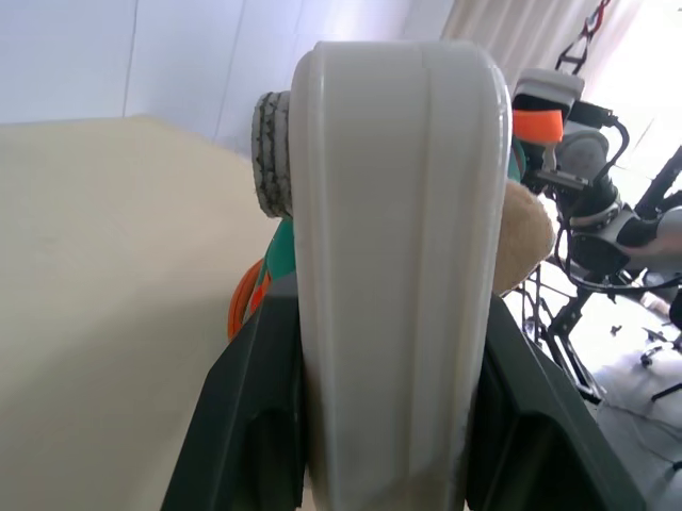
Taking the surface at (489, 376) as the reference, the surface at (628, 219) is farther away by 37 centimetres.
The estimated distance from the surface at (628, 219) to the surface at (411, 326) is 47 centimetres.
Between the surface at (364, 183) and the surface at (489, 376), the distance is 3 centimetres.
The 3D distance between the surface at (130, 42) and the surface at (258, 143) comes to 82 centimetres.
